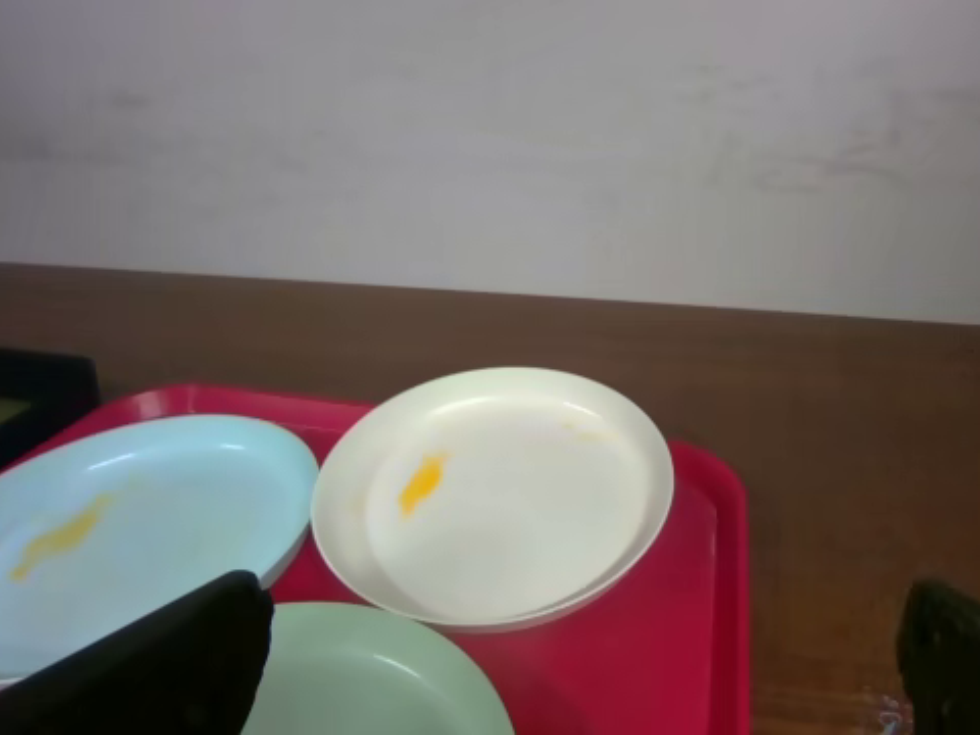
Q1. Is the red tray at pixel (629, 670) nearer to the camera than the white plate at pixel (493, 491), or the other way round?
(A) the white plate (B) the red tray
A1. (B) the red tray

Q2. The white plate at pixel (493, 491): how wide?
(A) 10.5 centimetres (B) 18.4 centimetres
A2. (B) 18.4 centimetres

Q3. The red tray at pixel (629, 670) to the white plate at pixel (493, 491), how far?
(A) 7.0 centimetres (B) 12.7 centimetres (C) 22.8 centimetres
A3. (B) 12.7 centimetres

